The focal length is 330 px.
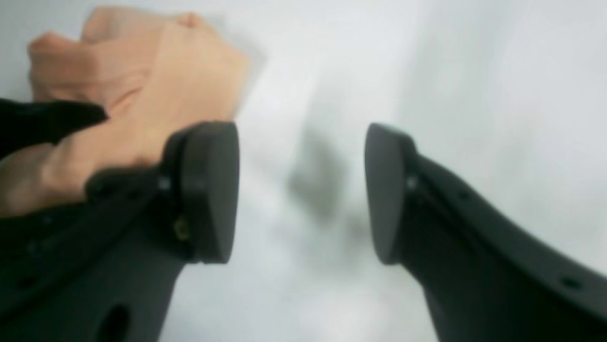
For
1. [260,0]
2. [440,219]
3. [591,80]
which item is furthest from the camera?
[260,0]

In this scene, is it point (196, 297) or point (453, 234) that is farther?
point (196, 297)

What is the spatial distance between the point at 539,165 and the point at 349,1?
0.168 m

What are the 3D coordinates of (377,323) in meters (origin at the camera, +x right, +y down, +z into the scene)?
(0.039, 0.082, 0.181)

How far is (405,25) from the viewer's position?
0.742 ft

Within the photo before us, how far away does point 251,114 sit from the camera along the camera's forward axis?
0.792 ft

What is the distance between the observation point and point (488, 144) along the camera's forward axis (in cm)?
19.0

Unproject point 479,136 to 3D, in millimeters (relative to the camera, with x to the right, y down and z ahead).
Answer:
(101, -20, 192)

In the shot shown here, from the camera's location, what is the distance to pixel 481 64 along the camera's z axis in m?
0.203

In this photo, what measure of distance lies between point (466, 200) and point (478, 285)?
0.019 metres

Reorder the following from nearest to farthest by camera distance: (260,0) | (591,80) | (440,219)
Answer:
1. (440,219)
2. (591,80)
3. (260,0)

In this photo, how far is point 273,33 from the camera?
25.8 centimetres

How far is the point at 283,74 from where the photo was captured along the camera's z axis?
0.244 metres

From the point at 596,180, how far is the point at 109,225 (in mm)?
215

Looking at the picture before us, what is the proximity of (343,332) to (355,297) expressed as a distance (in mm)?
20

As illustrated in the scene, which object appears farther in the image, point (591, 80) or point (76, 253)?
point (591, 80)

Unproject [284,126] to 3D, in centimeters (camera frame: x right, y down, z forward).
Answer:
(-1.4, -3.1, 23.1)

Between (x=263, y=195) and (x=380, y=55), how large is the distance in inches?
4.85

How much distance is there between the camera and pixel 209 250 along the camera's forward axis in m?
0.093

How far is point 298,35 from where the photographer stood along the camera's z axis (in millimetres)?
250

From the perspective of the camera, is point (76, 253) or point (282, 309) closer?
point (76, 253)

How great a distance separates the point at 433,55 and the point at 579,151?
0.318 ft

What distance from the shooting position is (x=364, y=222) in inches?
7.77
